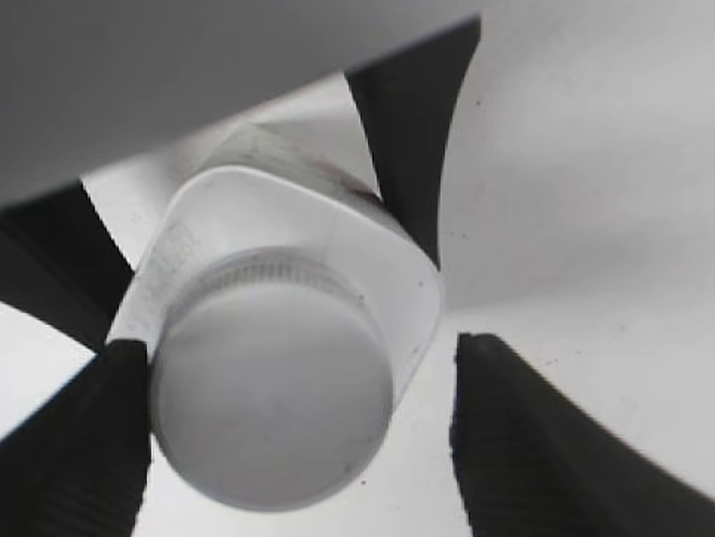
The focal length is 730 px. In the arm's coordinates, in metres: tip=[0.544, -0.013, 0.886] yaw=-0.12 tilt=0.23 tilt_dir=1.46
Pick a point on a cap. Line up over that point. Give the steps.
Cap: at (272, 379)
Going straight down, the gripper lands at: (305, 392)
Gap right in the picture ≈ -0.006 m
Gap up in the picture ≈ 0.005 m
Picture right, in the arm's axes = (cos(yaw), sin(yaw)) = (cos(-0.12), sin(-0.12)) = (0.993, -0.120)
Picture up, in the arm's axes = (-sin(yaw), cos(yaw)) = (0.120, 0.993)
Move = gap right * picture right + gap up * picture up = -0.006 * (0.993, -0.120) + 0.005 * (0.120, 0.993) = (-0.005, 0.006) m
Goal = tip + move = (0.544, -0.013) + (-0.005, 0.006) = (0.539, -0.007) m
Distance to move = sqrt((-0.005)^2 + 0.006^2) = 0.008 m
Already lined up (within 0.02 m)? 0.008 < 0.02, so yes
